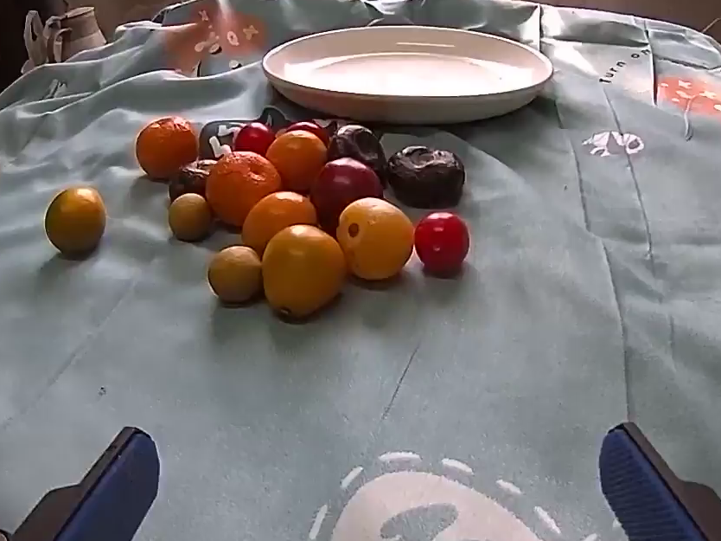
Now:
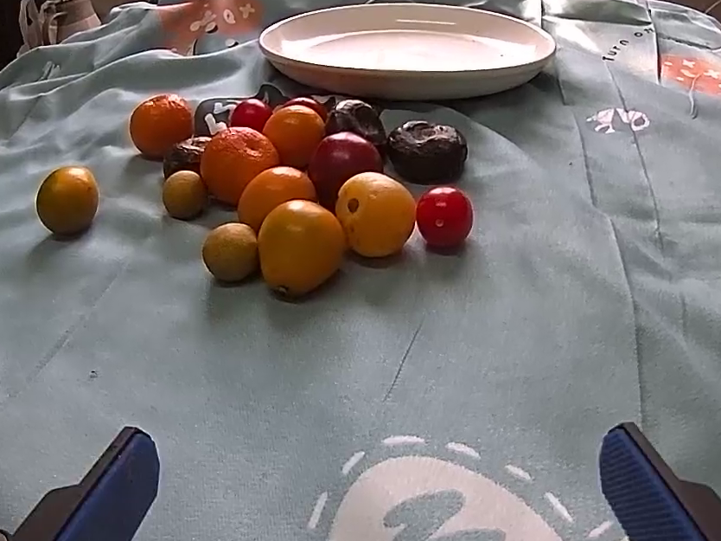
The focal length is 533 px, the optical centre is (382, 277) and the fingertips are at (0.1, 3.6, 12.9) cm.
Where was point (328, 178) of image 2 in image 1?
[330, 203]
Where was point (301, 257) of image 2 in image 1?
[302, 280]
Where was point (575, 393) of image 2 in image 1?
[565, 412]
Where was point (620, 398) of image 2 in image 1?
[608, 417]
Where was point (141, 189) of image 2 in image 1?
[147, 210]
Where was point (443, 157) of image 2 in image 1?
[441, 182]
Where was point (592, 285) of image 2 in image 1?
[583, 307]
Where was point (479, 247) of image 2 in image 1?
[475, 271]
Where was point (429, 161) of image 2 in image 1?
[427, 186]
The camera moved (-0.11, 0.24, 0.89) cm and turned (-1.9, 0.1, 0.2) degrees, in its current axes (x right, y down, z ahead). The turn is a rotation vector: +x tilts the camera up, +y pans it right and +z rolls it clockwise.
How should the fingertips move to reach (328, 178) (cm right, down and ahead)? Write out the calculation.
Match in image 1: (330, 203)
Lens distortion: small
Corrected for the turn = (330, 203) rotated by (1.9, -0.1, -0.2) degrees = (328, 185)
Shift in y = 185 - 178 = 7 px, too small to triangulate
Depth ≈ 26.4 cm
Right of the camera = (x - centre x) · depth / focal length = (328 - 382) · 26.4 / 533 = -2.7 cm
Down from the camera = (y - centre y) · depth / focal length = (178 - 277) · 26.4 / 533 = -4.9 cm
From the fingertips = (right, down, depth) - fingertips = (-2.7, -4.9, 26.4) - (0.1, 3.6, 12.9) = (-2.8, -8.5, 13.5) cm
Would closing now pinch that exact spot? no
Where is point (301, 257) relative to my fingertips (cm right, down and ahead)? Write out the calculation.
Match in image 1: (302, 280)
Lens distortion: small
Corrected for the turn = (302, 280) rotated by (1.9, -0.1, -0.2) degrees = (301, 263)
Shift in y = 263 - 257 = 6 px, too small to triangulate
Depth ≈ 21.7 cm
Right of the camera = (x - centre x) · depth / focal length = (301 - 382) · 21.7 / 533 = -3.3 cm
Down from the camera = (y - centre y) · depth / focal length = (257 - 277) · 21.7 / 533 = -0.8 cm
From the fingertips = (right, down, depth) - fingertips = (-3.3, -0.8, 21.7) - (0.1, 3.6, 12.9) = (-3.4, -4.4, 8.8) cm
Would closing now pinch that exact spot? no
